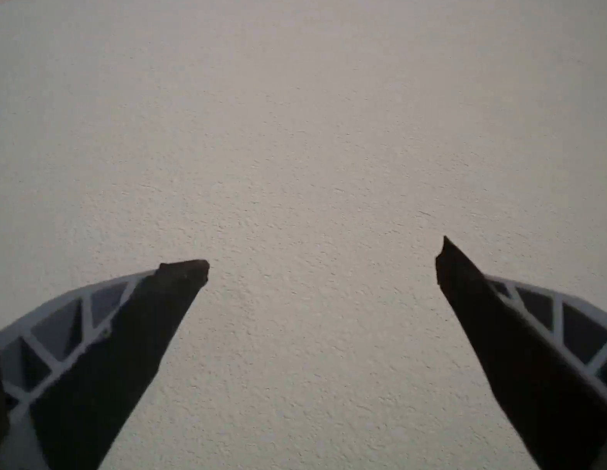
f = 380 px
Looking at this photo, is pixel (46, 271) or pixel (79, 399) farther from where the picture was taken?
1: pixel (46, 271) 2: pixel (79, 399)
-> 1
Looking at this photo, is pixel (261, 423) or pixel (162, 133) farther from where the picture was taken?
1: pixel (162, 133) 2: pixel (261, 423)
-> 1
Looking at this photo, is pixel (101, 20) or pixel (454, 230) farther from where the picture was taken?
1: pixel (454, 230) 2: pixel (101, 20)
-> 2
